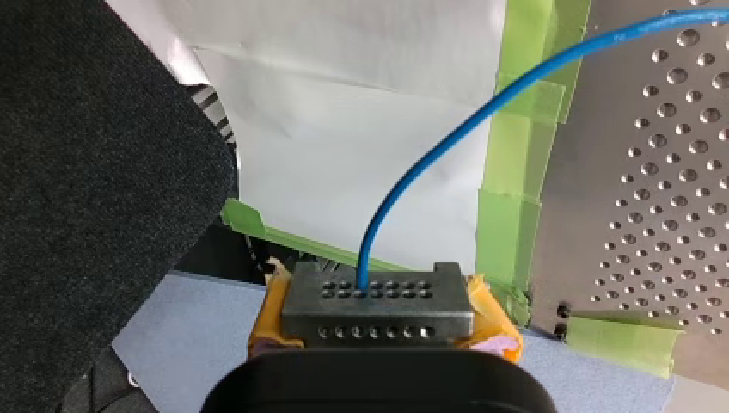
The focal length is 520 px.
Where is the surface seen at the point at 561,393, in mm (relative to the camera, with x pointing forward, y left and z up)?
(494, -185, -163)

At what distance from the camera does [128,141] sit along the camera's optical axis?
0.442m

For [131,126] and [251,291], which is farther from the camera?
[251,291]

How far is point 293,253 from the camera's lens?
100.1 centimetres

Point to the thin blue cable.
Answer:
[367, 258]

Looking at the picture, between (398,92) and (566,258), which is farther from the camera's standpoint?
(566,258)

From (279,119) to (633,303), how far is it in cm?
31.7

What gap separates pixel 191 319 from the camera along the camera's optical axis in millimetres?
590

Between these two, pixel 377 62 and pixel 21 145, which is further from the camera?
pixel 21 145

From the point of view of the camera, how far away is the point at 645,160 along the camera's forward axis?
30.1cm

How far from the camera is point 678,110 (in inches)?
10.70

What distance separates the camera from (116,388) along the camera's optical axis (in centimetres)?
73.9

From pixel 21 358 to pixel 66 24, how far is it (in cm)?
26.1

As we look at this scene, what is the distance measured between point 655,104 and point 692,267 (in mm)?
125

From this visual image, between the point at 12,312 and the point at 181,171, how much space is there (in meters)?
0.173

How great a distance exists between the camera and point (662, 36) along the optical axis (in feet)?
0.823

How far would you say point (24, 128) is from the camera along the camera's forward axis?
0.385 m

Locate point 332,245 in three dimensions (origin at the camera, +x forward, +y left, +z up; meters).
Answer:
(0.524, 0.035, -0.024)
